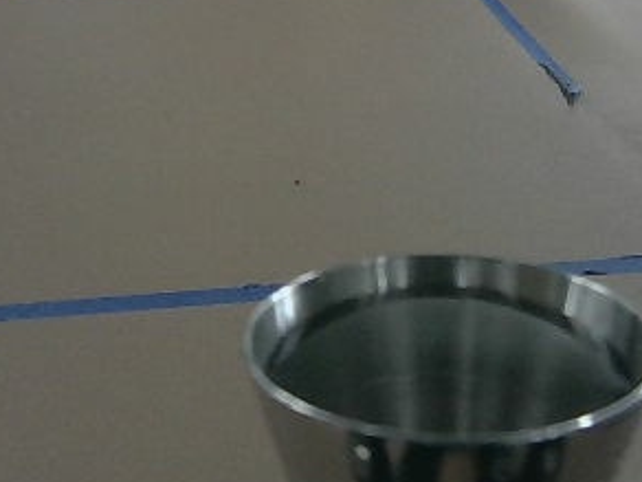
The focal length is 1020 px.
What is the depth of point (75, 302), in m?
0.342
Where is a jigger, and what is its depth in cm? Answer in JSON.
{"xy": [451, 480], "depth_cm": 15.1}
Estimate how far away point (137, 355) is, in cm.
31.5
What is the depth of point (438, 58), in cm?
56.0
